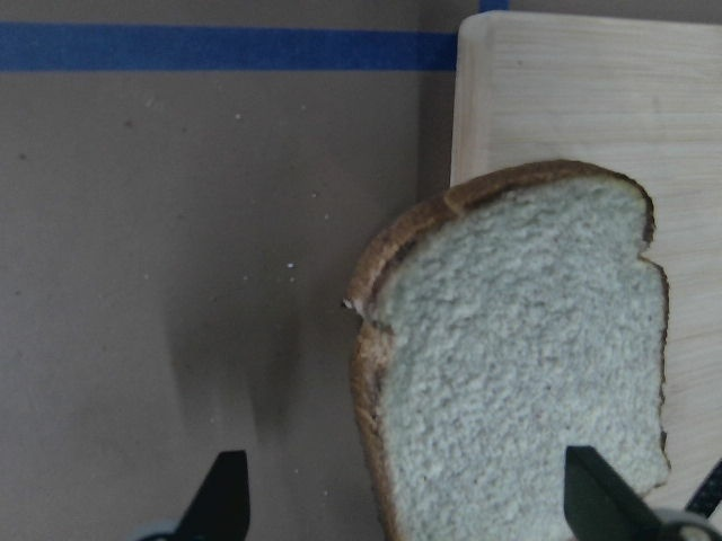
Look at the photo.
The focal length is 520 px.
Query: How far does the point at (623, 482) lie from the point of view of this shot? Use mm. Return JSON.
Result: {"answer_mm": 123}
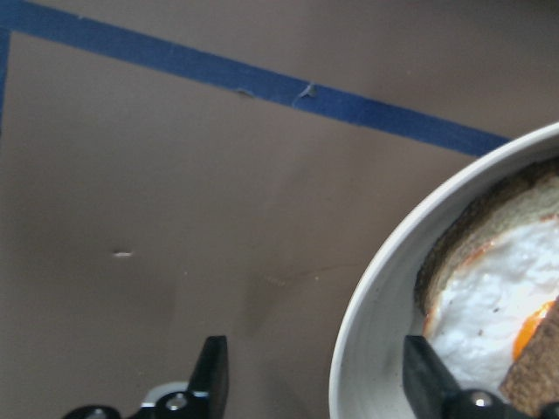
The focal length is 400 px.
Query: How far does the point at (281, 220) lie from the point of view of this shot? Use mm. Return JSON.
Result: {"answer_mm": 155}
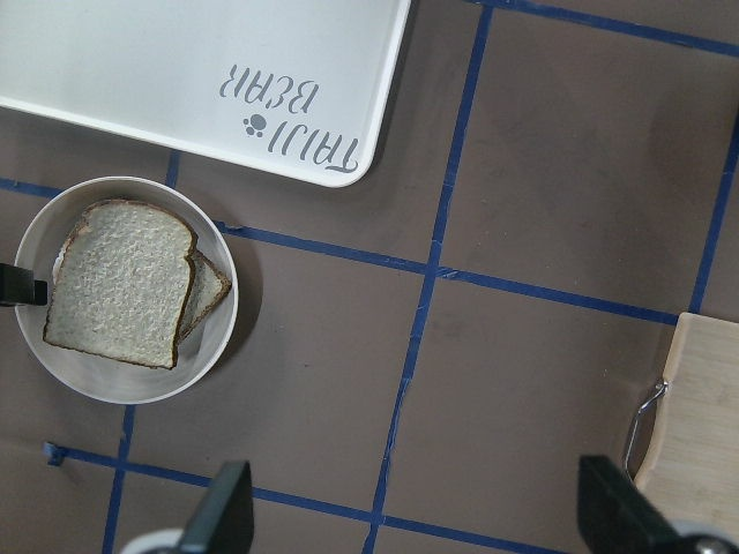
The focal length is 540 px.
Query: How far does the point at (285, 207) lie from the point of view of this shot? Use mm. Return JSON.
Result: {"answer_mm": 481}
